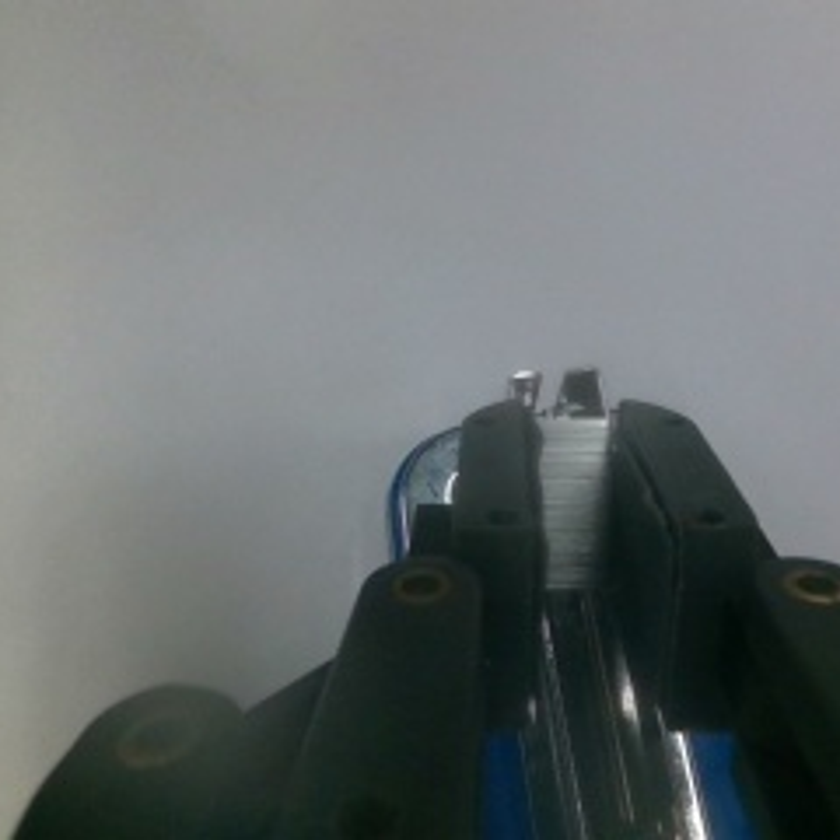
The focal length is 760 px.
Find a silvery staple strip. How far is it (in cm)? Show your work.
Location: (568, 491)
Edge pixels: (572, 418), (572, 589)
Size in the image = 589 - 418 = 171 px
True size: about 2.2 cm
Distance from the camera = focal length * true size / size in the image = 760 * 2.2 / 171 = 9.8 cm
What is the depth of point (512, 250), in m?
0.177
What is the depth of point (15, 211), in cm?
17.8
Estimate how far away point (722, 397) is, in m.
0.163
